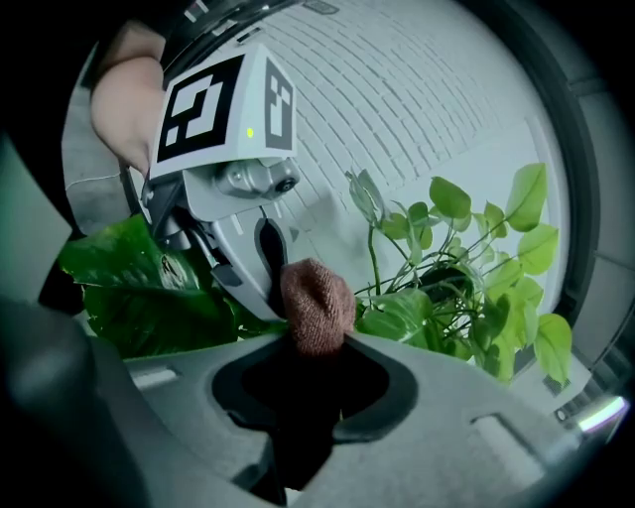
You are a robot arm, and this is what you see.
Which is more close to camera, the point at (212, 228) or the bunched brown cloth?
bunched brown cloth
At what distance from the camera does the point at (266, 201) appear, in cm? Round it. Leave out the unit.
13
